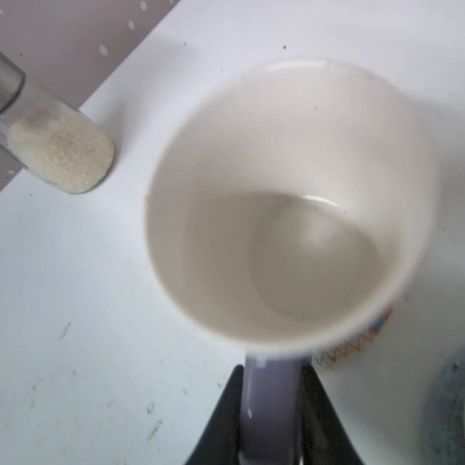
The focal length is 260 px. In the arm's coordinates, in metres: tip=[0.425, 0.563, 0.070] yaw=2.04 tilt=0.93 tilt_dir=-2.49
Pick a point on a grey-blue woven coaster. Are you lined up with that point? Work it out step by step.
Grey-blue woven coaster: pixel (443, 402)
Where the gripper would land if lowered vertically: (273, 378)
Offset right in the image ≈ 0.068 m
Offset up in the image ≈ -0.010 m
Image right, in the arm's axes = (cos(yaw), sin(yaw)) = (cos(2.04), sin(2.04)) = (-0.452, 0.892)
Image up, in the arm's axes = (-sin(yaw), cos(yaw)) = (-0.892, -0.452)
Move = offset right · image right + offset up · image up = 0.068 · (-0.452, 0.892) + (-0.010) · (-0.892, -0.452) = (-0.022, 0.065) m
Target = tip + move = (0.425, 0.563) + (-0.022, 0.065) = (0.403, 0.628) m
Distance to move = √((-0.022)² + 0.065²) = 0.069 m
Lined up (within 0.02 m)? 0.069 ≥ 0.02, so no
